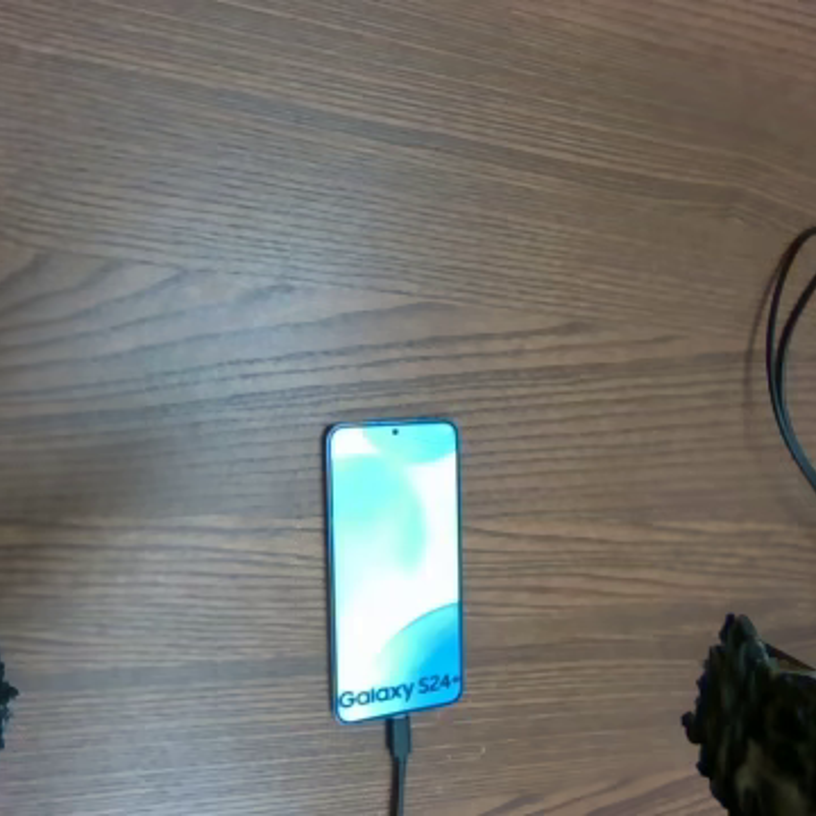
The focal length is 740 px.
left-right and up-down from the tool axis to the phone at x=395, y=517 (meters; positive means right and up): 0.017, -0.152
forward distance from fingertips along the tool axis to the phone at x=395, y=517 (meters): 0.256
